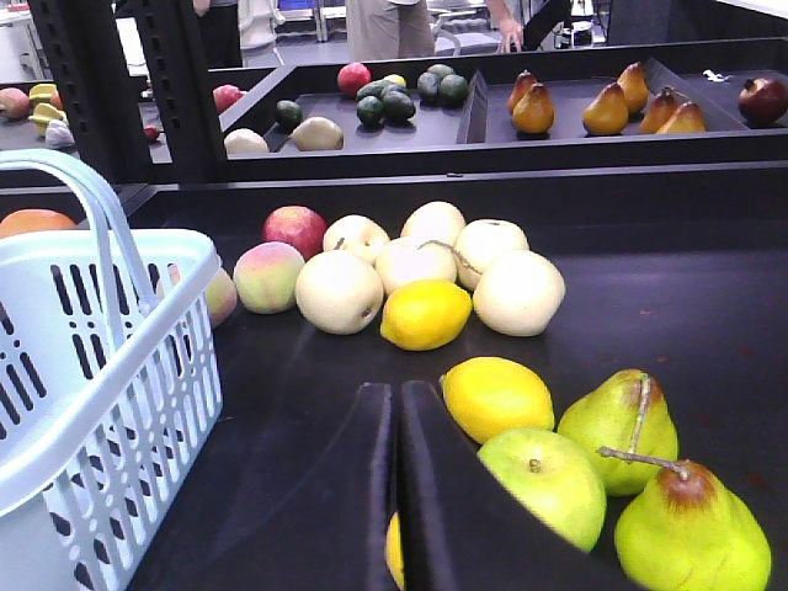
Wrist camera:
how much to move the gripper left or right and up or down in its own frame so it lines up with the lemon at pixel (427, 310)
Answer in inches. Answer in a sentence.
In the end effector's frame, pointing the fingers straight at the lemon at pixel (427, 310) calls for a shift of 1.5 inches right and 6.1 inches down.
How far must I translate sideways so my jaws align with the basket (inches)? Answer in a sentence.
The lateral shift required before the jaws line up with the basket is 5.7 inches left.
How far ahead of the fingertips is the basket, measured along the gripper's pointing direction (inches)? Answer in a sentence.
The forward offset of the basket from the gripper's fingertips along the tool axis is 7.0 inches.
